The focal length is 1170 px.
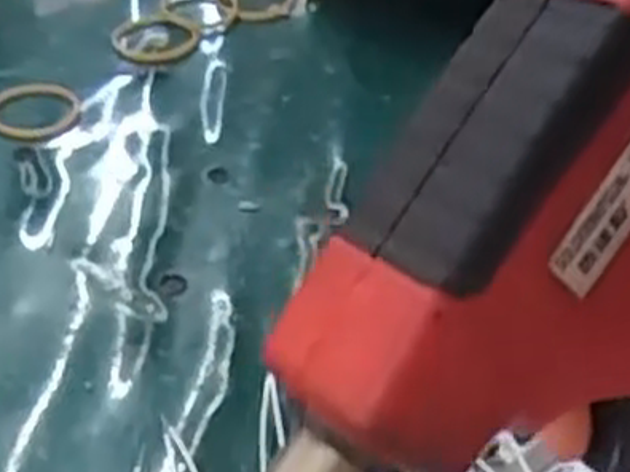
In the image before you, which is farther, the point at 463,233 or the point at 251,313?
the point at 251,313

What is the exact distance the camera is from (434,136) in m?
0.158

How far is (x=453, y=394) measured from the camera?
153 mm

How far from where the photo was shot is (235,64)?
0.413 m

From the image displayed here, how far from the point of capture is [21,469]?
276 mm

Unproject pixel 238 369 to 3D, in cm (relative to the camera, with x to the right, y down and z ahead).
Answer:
(-2.0, 3.5, 30.3)

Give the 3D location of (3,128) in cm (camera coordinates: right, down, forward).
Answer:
(-10.4, -3.6, 39.2)

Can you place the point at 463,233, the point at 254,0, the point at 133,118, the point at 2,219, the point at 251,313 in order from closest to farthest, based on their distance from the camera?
the point at 463,233
the point at 251,313
the point at 2,219
the point at 133,118
the point at 254,0

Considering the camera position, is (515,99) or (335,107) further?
(335,107)

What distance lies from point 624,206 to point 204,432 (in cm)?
15.3

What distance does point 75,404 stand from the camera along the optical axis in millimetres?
294

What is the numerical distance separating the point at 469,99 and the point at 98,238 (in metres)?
0.203

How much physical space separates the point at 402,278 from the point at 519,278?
1.5cm

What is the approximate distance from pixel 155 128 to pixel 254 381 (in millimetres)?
118

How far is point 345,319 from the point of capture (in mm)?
154

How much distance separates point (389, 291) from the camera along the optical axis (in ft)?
0.496

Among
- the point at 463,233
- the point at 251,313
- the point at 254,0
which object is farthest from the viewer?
the point at 254,0

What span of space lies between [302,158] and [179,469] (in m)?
0.130

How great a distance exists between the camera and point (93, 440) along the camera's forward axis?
0.285m

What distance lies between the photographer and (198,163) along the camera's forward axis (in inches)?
14.64

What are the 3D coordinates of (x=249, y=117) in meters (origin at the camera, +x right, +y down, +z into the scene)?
(-0.022, -0.040, 0.389)

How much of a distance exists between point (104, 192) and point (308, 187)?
63 mm

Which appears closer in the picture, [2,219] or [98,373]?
[98,373]
